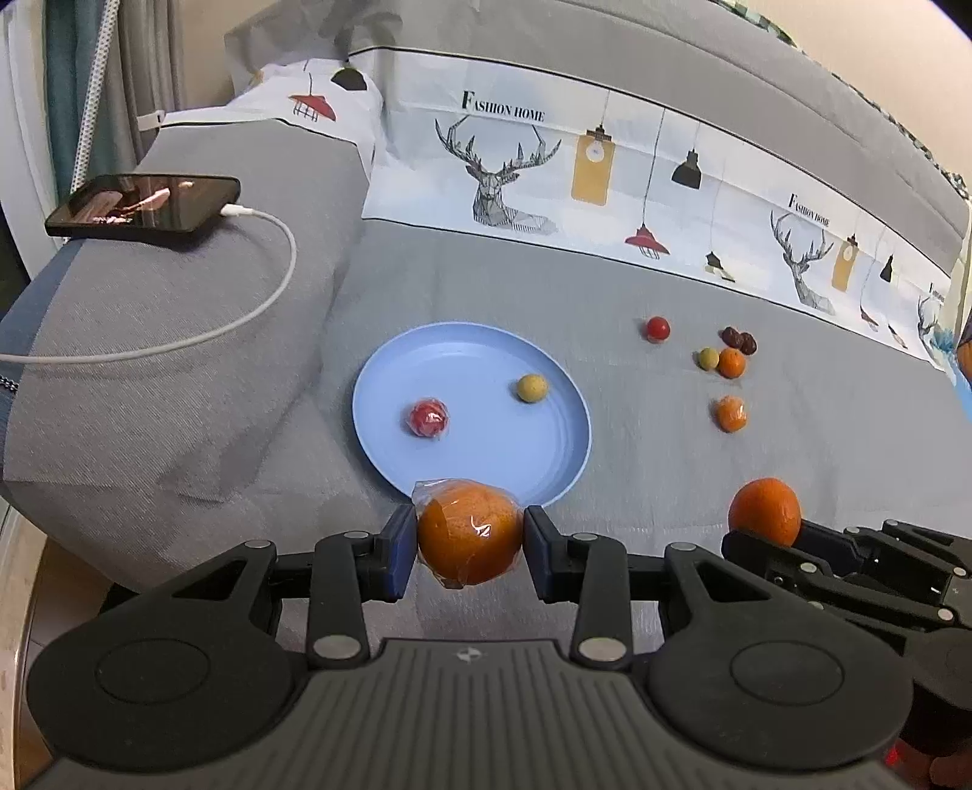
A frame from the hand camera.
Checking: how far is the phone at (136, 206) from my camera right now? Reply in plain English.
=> Roughly 232 mm from the viewpoint.
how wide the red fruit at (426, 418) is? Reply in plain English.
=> 31 mm, roughly.
